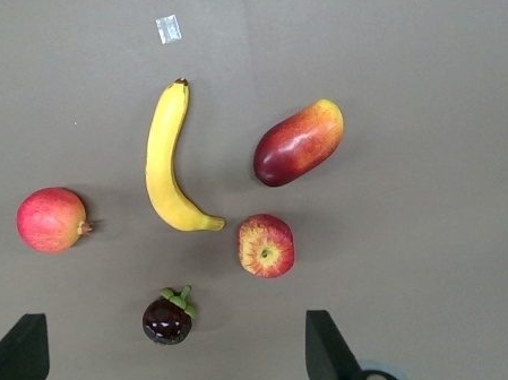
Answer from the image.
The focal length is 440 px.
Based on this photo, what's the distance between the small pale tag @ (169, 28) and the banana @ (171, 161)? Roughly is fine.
about 6 in

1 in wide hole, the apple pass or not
no

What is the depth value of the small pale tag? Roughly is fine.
about 20 in

